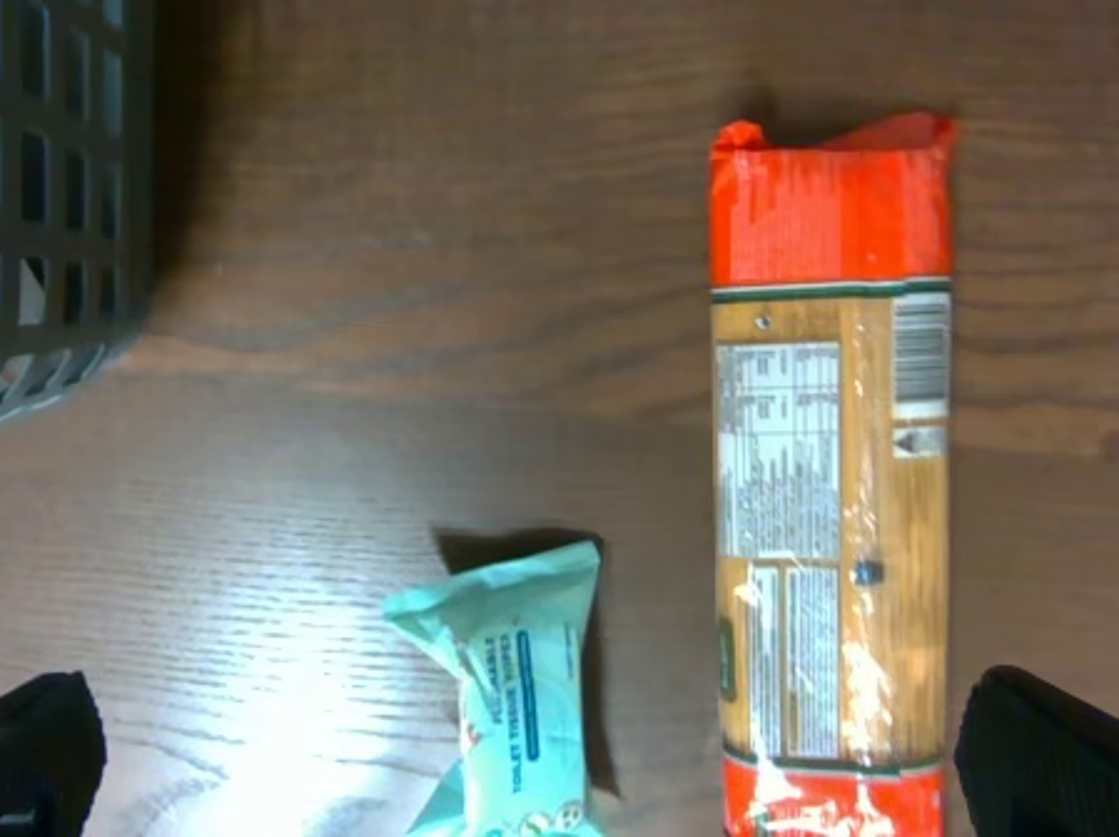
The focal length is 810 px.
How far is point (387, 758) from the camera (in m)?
0.357
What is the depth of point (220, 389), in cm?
34.0
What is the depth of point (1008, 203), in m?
0.306
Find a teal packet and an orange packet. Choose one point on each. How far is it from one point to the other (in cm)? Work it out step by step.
Teal packet: at (509, 723), depth ≈ 30.2 cm
Orange packet: at (836, 499), depth ≈ 29.4 cm
Offset across the image ≈ 14.6 cm
Depth offset = 30.2 - 29.4 = 0.8 cm
Distance = sqrt(offset across the image^2 + depth offset^2) = sqrt(14.6^2 + 0.8^2) = 14.6 cm
